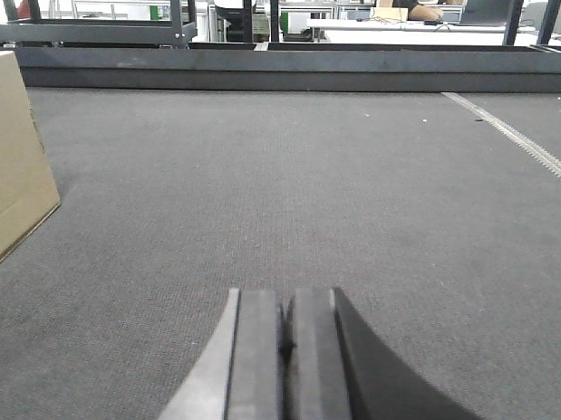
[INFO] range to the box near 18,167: 41.2 cm
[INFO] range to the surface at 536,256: 40.0 cm
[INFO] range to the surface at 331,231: 43.8 cm
